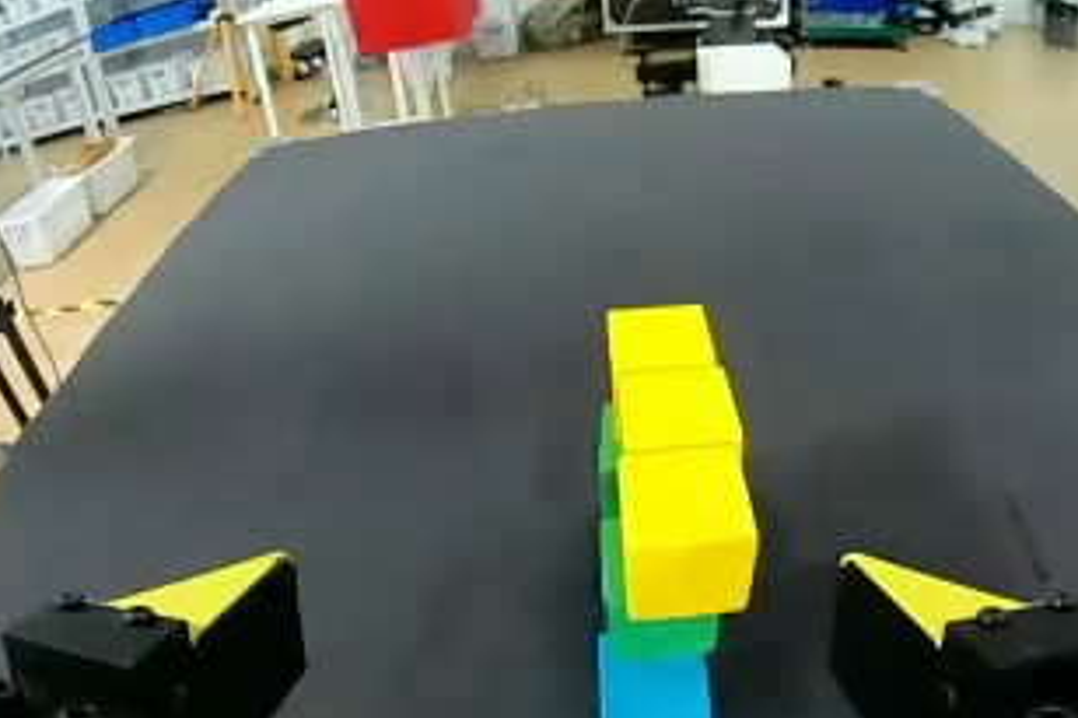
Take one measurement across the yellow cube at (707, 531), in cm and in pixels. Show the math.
True span ~ 2.9 cm
Edges: (625, 538), (754, 528)
Span in pixels = sqrt((754 - 625)**2 + (538 - 528)**2) = 129 px
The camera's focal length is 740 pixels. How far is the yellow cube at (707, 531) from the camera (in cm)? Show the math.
Depth = focal length * true span / span in pixels = 740 * 2.9 / 129 = 16.6 cm
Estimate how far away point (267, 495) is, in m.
0.294
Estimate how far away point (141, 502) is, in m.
0.291
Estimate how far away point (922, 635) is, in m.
0.074
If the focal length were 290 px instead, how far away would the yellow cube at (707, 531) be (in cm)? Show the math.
Depth = focal length * true span / span in pixels = 290 * 2.9 / 129 = 6.5 cm
